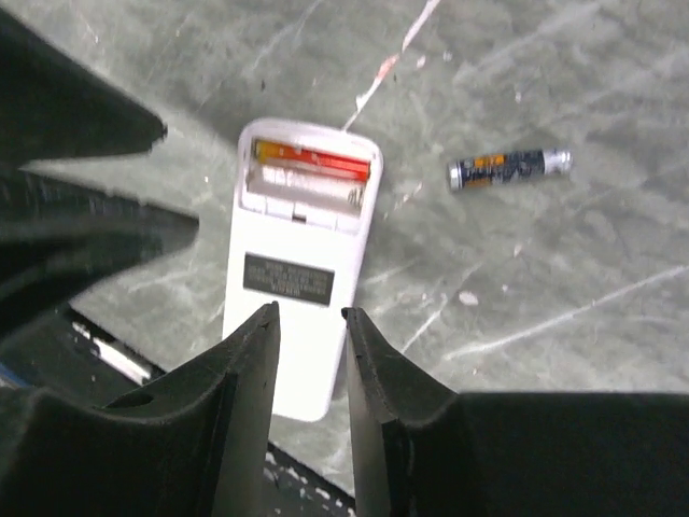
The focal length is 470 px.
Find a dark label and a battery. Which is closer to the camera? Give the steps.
Dark label: at (275, 277), depth ≈ 19.0 cm
Battery: at (493, 169), depth ≈ 16.7 cm
Comparison: 16.7 < 19.0
Closer: battery
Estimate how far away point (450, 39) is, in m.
0.161
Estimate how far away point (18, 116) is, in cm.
11.5
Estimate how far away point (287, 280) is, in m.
0.190
